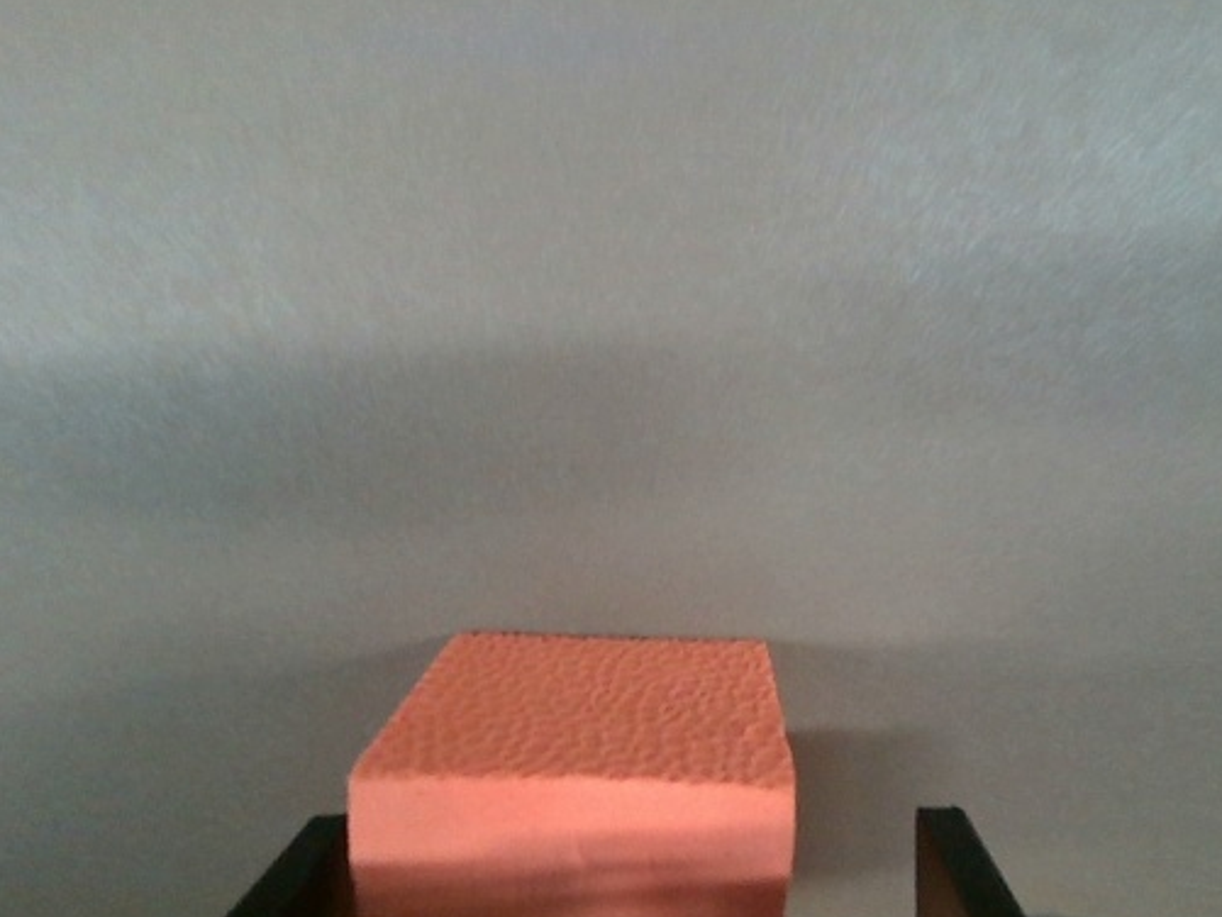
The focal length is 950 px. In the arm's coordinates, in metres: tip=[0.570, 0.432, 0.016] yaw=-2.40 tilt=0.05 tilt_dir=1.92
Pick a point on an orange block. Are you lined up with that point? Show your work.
Orange block: pixel (576, 801)
Going straight down, the gripper lands at: (641, 825)
Offset right in the picture ≈ -0.005 m
Offset up in the picture ≈ 0.024 m
Picture right, in the arm's axes = (cos(yaw), sin(yaw)) = (cos(-2.40), sin(-2.40)) = (-0.737, -0.675)
Picture up, in the arm's axes = (-sin(yaw), cos(yaw)) = (0.675, -0.737)
Move = offset right × picture right + offset up × picture up = -0.005 × (-0.737, -0.675) + 0.024 × (0.675, -0.737) = (0.020, -0.014) m
New position = tip + move = (0.570, 0.432) + (0.020, -0.014) = (0.590, 0.418) m
Length of the move = √(0.020² + (-0.014)²) = 0.024 m
Lined up (within 0.02 m)? 0.024 ≥ 0.02, so no
